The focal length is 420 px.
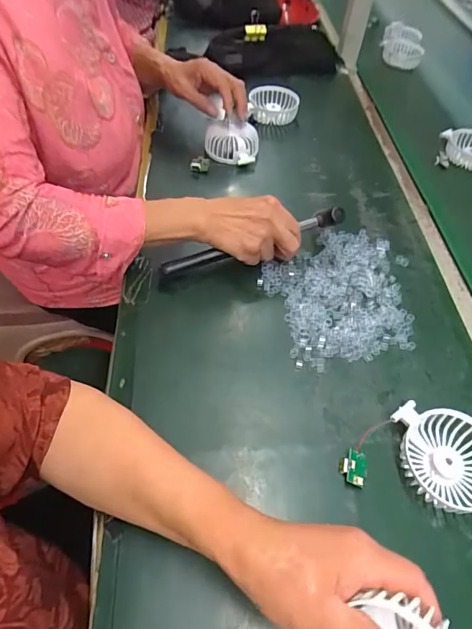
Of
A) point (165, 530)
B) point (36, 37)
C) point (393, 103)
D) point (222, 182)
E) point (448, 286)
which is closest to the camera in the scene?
point (165, 530)

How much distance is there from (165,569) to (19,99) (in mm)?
466

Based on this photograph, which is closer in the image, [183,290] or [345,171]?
[183,290]

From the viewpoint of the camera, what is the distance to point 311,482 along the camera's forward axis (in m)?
0.396

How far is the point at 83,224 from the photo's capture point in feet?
1.481

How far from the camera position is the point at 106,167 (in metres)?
0.581

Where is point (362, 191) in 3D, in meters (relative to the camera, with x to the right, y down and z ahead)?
(0.195, -0.189, 0.631)

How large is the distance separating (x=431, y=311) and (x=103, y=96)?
1.617 feet

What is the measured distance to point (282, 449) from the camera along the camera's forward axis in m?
0.410

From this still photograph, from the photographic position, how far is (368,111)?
2.511 feet

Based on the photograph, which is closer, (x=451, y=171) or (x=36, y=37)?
(x=36, y=37)

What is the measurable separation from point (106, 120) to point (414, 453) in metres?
0.533

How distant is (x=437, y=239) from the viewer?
0.580 meters

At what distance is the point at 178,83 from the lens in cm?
60.9

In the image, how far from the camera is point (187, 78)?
2.016ft

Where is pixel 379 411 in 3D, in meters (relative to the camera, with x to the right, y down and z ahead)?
(0.148, 0.100, 0.425)

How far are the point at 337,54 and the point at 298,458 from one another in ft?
2.618

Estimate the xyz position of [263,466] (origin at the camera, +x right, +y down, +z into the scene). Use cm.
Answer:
(2.6, 14.3, 39.1)

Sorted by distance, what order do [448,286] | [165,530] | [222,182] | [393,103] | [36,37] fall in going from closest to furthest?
[165,530] < [36,37] < [448,286] < [222,182] < [393,103]

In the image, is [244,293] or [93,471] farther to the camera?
[244,293]

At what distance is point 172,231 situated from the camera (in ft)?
1.589

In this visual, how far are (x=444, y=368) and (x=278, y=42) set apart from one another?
2.160 ft

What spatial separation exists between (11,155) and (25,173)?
0.066ft
